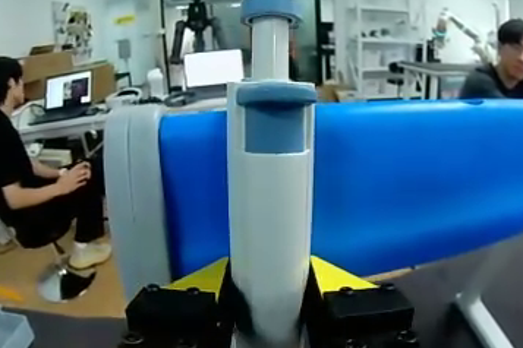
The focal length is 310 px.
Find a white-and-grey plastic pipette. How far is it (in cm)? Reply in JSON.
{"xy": [270, 174], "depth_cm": 8.2}
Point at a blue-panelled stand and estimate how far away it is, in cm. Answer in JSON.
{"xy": [443, 180], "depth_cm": 11.0}
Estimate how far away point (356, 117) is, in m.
0.109
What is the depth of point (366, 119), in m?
0.109
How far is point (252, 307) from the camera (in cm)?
8.9
